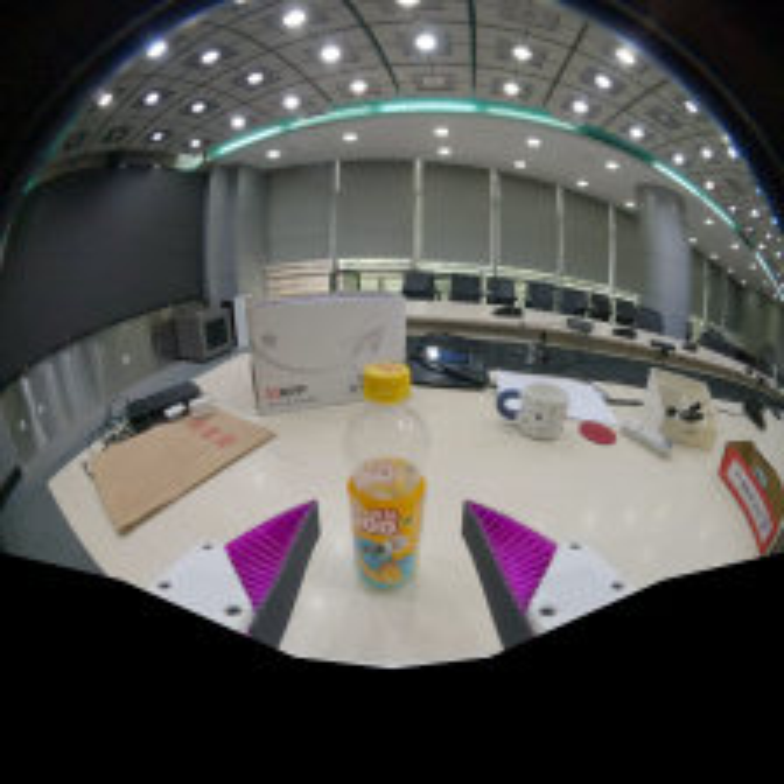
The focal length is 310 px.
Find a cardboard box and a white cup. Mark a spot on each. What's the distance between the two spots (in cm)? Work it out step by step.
Cardboard box: pixel (306, 351), depth ≈ 56.0 cm
White cup: pixel (544, 411), depth ≈ 48.1 cm
Gap in the image plane ≈ 43.8 cm
Depth gap = 56.0 − 48.1 = 7.9 cm
Total distance = √(gap in the image plane² + depth gap²) = √(43.8² + 7.9²) = 44.5 cm
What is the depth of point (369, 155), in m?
3.85
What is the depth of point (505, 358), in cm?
200.8
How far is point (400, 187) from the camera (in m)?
4.32
